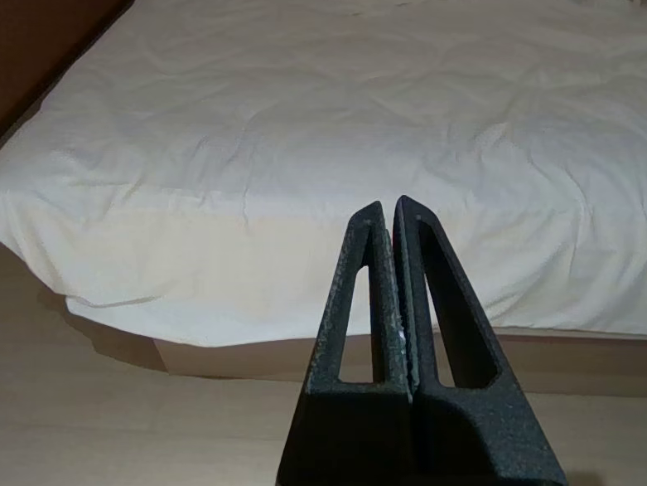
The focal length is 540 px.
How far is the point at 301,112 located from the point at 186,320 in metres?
0.368

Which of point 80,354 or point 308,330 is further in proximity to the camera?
point 80,354

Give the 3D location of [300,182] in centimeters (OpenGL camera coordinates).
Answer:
(-3.3, 8.2, -73.3)

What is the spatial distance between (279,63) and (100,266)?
452 millimetres

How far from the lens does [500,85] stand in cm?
86.4

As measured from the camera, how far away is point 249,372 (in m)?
1.131

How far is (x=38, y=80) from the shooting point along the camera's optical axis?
6.656 ft

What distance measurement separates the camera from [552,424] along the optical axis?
103.8cm

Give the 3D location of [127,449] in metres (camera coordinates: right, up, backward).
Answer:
(-0.382, -0.400, -1.057)

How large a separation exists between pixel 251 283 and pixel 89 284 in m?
0.258

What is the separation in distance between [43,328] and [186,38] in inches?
29.29

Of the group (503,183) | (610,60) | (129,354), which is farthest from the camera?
(129,354)

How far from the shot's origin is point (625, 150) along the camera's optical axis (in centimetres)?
72.4

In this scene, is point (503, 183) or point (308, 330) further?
point (308, 330)

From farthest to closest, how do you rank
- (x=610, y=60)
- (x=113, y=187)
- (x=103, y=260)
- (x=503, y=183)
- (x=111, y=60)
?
1. (x=111, y=60)
2. (x=610, y=60)
3. (x=103, y=260)
4. (x=113, y=187)
5. (x=503, y=183)

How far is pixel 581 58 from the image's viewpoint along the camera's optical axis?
925 millimetres

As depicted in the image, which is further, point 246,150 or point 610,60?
point 610,60

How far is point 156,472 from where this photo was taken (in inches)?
40.21

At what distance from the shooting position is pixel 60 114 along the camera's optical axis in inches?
33.55

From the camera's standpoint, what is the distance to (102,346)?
1225 millimetres

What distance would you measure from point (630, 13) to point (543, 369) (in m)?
0.716

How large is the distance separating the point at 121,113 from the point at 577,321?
76.4 cm

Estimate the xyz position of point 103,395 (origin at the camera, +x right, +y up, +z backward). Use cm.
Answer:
(-46.2, -31.8, -114.2)
